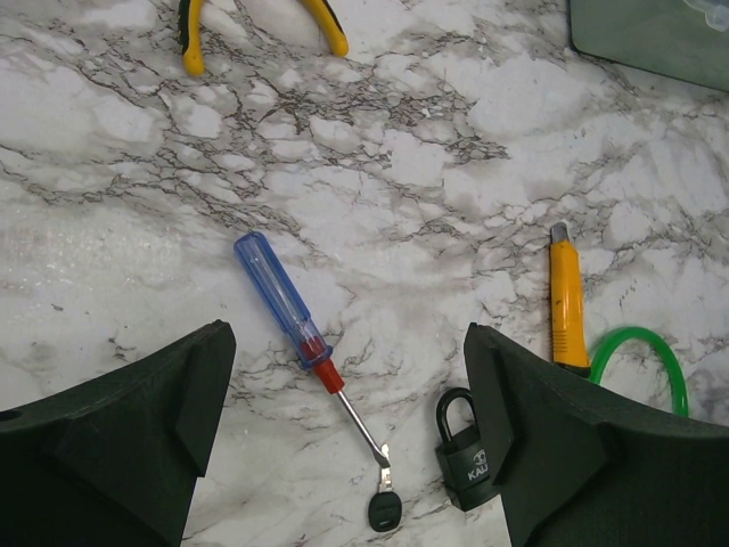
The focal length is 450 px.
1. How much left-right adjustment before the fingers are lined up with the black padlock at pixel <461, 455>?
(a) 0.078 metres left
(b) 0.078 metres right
(b) 0.078 metres right
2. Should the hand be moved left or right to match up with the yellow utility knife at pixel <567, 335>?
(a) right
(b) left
(a) right
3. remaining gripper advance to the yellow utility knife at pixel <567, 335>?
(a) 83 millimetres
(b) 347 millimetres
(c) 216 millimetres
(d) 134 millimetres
(d) 134 millimetres
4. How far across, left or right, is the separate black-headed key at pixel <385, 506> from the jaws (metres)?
0.020 metres right
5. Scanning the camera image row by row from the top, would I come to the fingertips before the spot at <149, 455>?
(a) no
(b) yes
(b) yes
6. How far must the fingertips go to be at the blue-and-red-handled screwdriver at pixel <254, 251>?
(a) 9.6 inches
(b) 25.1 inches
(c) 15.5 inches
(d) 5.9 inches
(d) 5.9 inches
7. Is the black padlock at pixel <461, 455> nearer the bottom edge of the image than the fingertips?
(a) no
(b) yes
(b) yes
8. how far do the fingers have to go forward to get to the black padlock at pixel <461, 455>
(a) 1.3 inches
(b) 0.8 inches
(a) 1.3 inches
